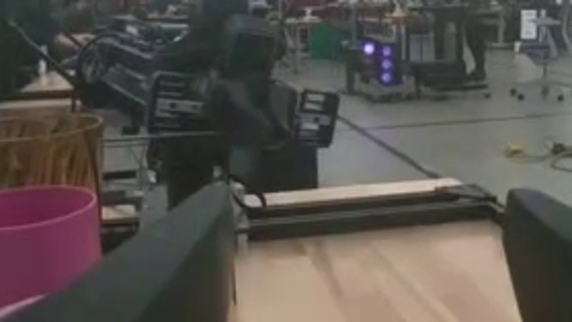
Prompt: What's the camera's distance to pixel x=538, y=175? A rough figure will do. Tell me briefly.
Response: I'd say 4.6 m.

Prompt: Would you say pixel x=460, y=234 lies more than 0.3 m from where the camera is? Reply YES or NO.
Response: YES

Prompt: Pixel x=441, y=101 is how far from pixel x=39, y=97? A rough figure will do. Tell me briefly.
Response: I get 4.8 m.

